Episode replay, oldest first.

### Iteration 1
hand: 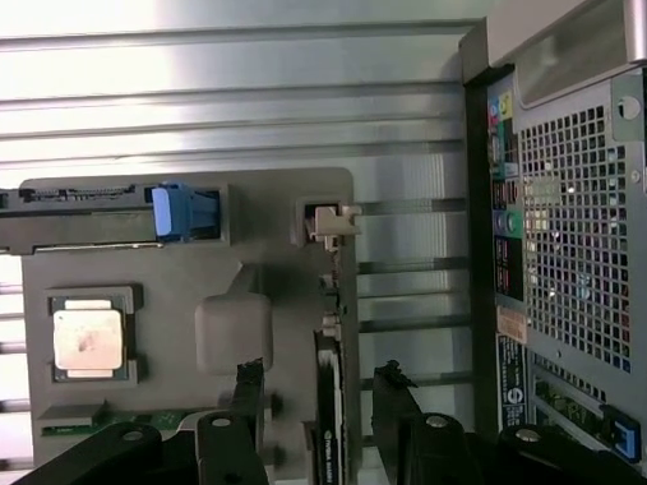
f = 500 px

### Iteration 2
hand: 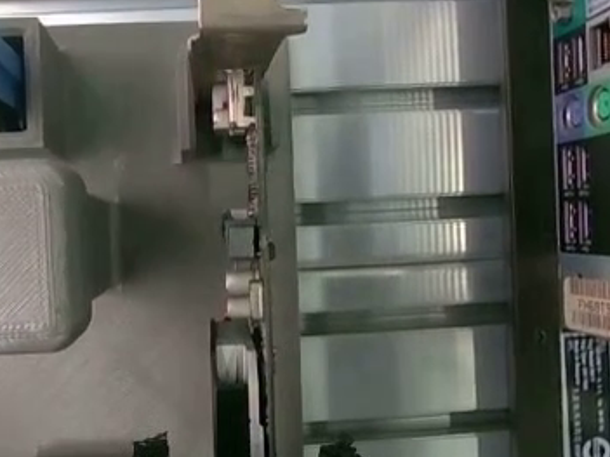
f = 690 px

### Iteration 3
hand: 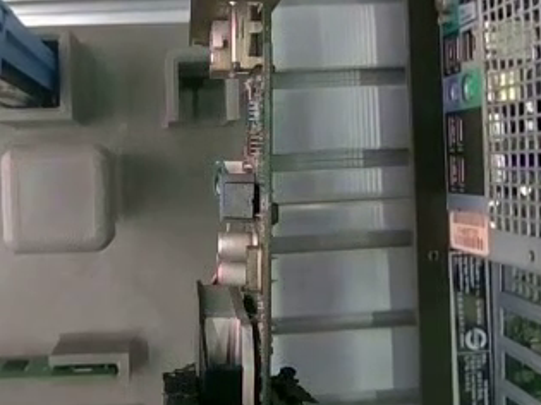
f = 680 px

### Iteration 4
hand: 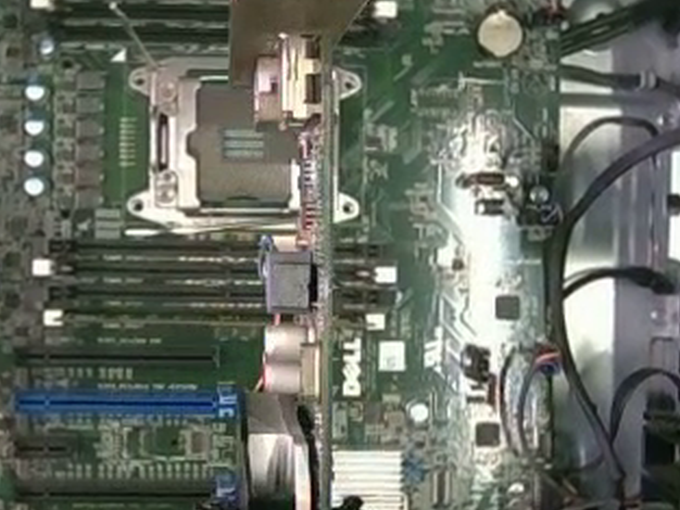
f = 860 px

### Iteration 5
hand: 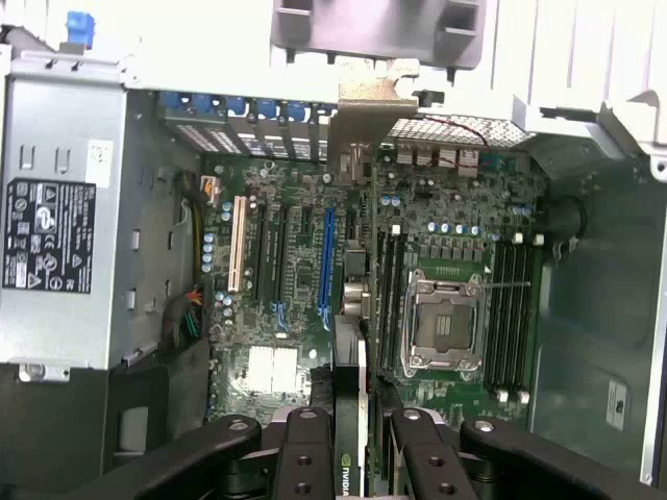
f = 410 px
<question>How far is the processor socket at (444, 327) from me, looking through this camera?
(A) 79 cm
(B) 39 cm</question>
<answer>B</answer>
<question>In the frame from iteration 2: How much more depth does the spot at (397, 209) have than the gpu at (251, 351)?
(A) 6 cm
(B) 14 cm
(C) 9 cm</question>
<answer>C</answer>
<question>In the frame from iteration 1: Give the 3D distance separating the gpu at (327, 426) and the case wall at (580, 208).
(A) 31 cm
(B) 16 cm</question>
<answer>B</answer>
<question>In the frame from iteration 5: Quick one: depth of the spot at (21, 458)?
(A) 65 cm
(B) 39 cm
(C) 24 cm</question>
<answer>C</answer>
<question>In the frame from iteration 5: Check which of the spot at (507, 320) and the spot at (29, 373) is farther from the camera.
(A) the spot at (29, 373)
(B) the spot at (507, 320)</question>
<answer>B</answer>
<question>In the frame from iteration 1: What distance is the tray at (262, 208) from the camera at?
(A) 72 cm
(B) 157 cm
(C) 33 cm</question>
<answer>C</answer>
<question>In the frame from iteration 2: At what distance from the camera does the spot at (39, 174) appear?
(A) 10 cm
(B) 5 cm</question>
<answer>A</answer>
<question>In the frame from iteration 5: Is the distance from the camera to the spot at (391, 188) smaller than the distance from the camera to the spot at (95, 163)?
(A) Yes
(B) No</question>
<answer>B</answer>
